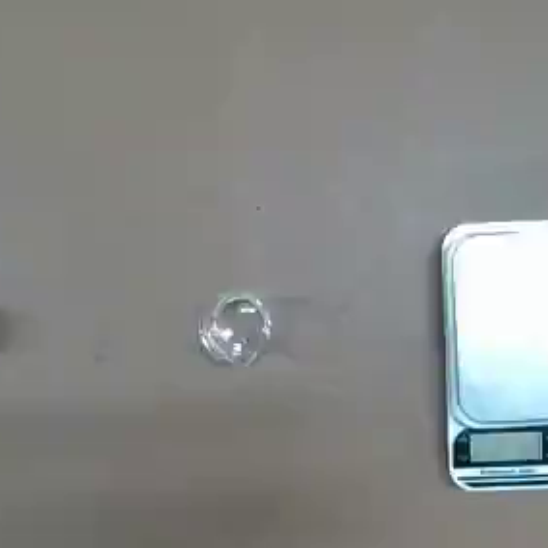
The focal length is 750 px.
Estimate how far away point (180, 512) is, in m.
0.598
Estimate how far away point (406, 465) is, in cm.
59.1
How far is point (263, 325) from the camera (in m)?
0.583
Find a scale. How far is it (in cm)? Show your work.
Location: (541, 294)
Opposite edges: (540, 221), (546, 486)
Apparent size = sqrt((546 - 540)**2 + (486 - 221)**2) = 265 px
Actual size ~ 19.9 cm
Depth = focal length * actual size / apparent size = 750 * 19.9 / 265 = 56.3 cm
